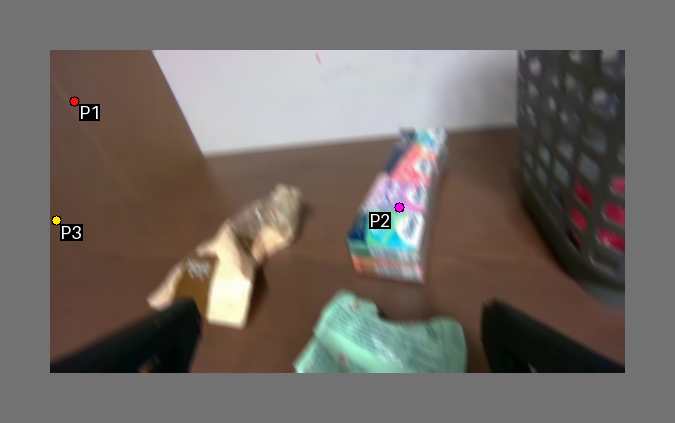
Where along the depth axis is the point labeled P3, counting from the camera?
17.6 inches

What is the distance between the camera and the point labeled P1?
18.7 inches

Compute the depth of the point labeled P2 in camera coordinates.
12.2 inches

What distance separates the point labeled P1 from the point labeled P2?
21.9 inches

